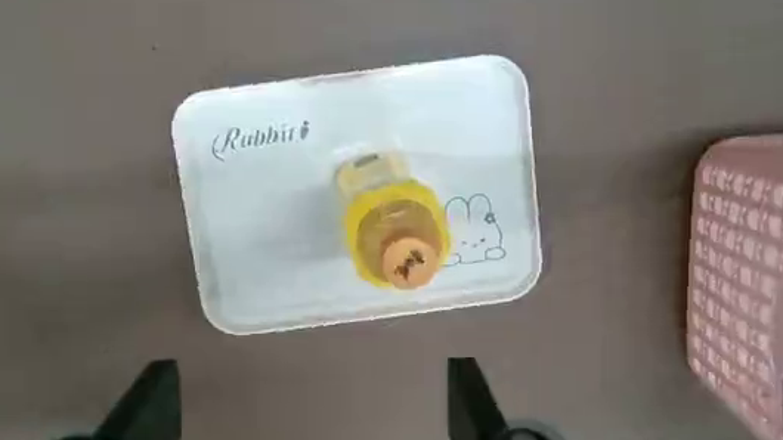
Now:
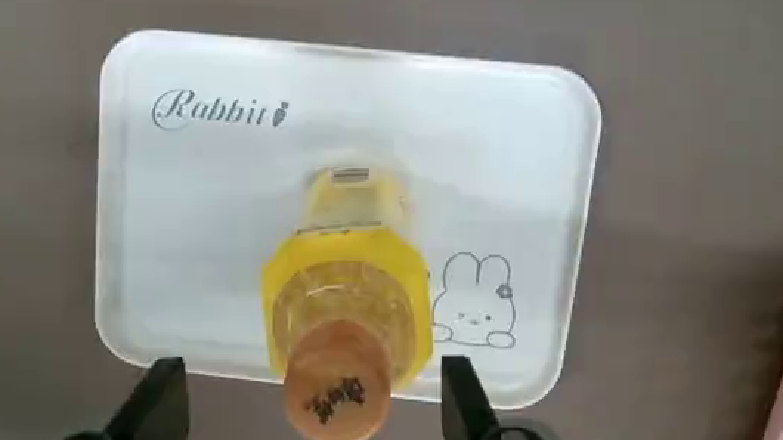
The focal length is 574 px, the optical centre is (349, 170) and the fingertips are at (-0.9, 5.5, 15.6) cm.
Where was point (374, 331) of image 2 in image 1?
[423, 231]
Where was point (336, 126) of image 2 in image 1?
[345, 129]
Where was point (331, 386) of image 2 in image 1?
[406, 258]
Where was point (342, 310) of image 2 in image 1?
[401, 224]
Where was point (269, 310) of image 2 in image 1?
[353, 240]
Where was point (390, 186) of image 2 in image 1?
[396, 161]
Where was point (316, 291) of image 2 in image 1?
[383, 218]
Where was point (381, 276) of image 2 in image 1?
[417, 205]
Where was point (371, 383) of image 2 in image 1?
[428, 251]
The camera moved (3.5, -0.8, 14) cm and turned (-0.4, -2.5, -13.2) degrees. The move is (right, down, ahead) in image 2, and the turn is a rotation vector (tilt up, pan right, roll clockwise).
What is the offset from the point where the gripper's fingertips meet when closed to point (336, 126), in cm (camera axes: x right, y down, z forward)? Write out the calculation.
Match in image 1: (345, 129)
Lens distortion: small
With the camera's turn undone = (345, 129) rotated by (0.4, 2.5, 13.2) degrees = (380, 128)
Disparity in x = 380 − 336 = 44 px
Pixels from centre = 380 − 349 = 31 px
Depth = (focal length × move right − pixels from centre × move ahead) ÷ disparity = (574 × 3.5 − 31 × 14) ÷ 44 = (2009 − 434) ÷ 44 = 1575 ÷ 44 = 35.8 cm
Right of the camera = (x − centre x) × depth ÷ focal length = (336 − 349) × 35.8 ÷ 574 = -0.8 cm
Down from the camera = (y − centre y) × depth ÷ focal length = (126 − 170) × 35.8 ÷ 574 = -2.7 cm
Offset = (right, down, depth) − fingertips = (-0.8, -2.7, 35.8) − (-0.9, 5.5, 15.6) = (0.1, -8.2, 20.2) cm
Between the fingers? no
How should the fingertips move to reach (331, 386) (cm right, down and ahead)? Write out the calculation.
Match in image 1: (406, 258)
Lens distortion: small
With the camera's turn undone = (406, 258) rotated by (0.4, 2.5, 13.2) degrees = (410, 268)
Disparity in y = 268 − 386 = -118 px
Pixels from centre = 268 − 170 = 98 px
Depth = (focal length × move down − pixels from centre × move ahead) ÷ disparity = (574 × (-0.8) − 98 × 14) ÷ (-118) = (-459.2 − 1372) ÷ (-118) = -1831.2 ÷ (-118) = 15.5 cm
Right of the camera = (x − centre x) × depth ÷ focal length = (331 − 349) × 15.5 ÷ 574 = -0.5 cm
Down from the camera = (y − centre y) × depth ÷ focal length = (386 − 170) × 15.5 ÷ 574 = 5.8 cm
Offset = (right, down, depth) − fingertips = (-0.5, 5.8, 15.5) − (-0.9, 5.5, 15.6) = (0.4, 0.3, -0.1) cm
Between the fingers? yes
